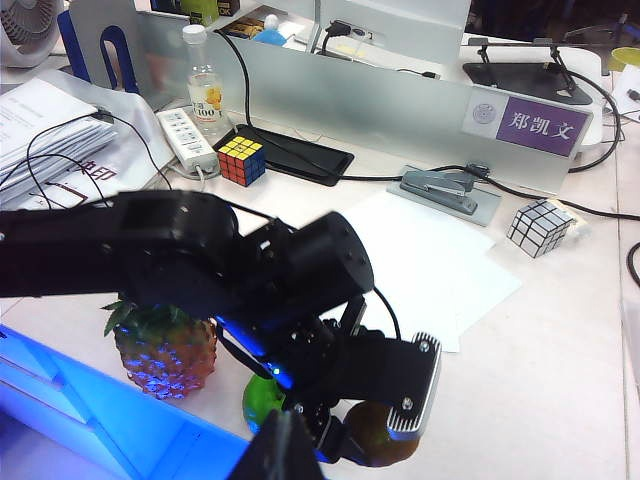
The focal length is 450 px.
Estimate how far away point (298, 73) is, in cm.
87.5
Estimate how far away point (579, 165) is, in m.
0.883
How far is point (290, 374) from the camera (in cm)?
34.4
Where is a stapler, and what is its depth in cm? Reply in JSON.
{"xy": [445, 189], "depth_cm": 77.4}
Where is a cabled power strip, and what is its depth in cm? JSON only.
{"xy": [192, 149], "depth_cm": 81.8}
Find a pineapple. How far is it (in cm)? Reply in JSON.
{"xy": [165, 345], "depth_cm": 46.1}
